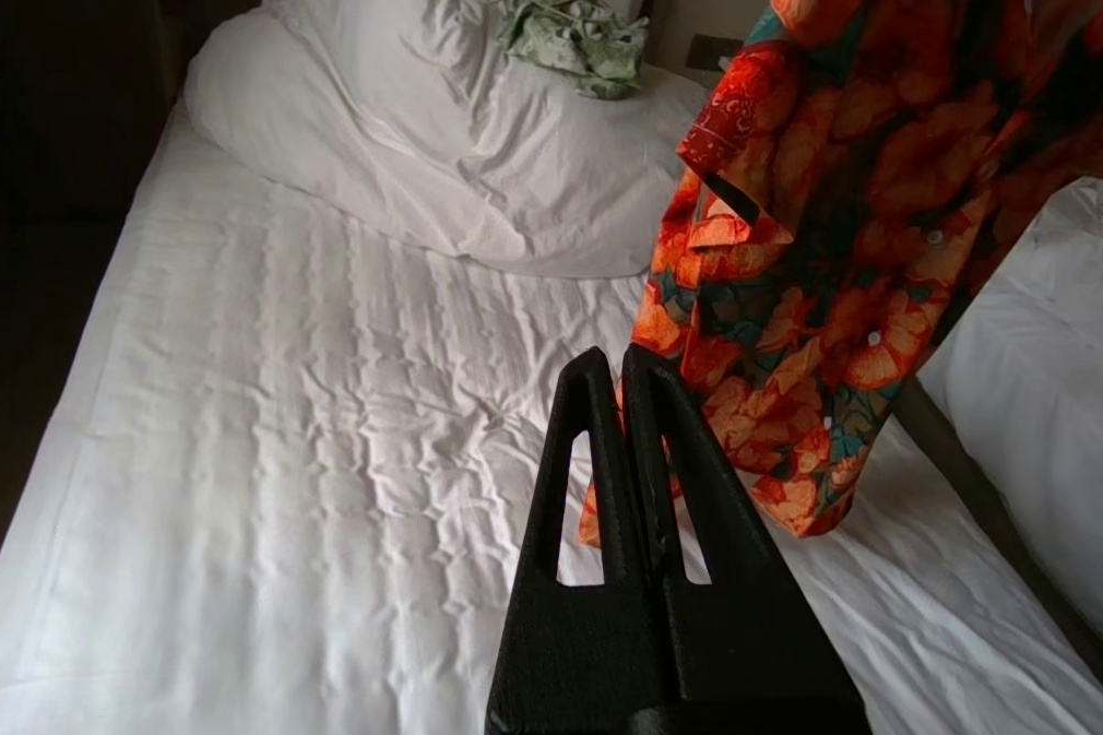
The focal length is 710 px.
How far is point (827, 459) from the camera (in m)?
0.681
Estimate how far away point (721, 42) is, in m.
1.980
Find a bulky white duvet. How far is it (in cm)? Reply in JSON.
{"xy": [422, 142], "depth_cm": 112.2}
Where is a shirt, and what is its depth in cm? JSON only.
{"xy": [837, 217], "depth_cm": 50.1}
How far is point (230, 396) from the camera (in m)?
0.857
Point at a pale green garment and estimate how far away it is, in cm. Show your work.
Pixel: (574, 38)
Opposite edges: (498, 31), (641, 56)
Size in the image = sqrt((641 - 498)^2 + (56 - 31)^2) = 145 px
Real size ≈ 23.1 cm
Depth = focal length * real size / size in the image = 710 * 23.1 / 145 = 113.1 cm
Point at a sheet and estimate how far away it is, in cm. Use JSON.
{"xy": [291, 437], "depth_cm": 83.4}
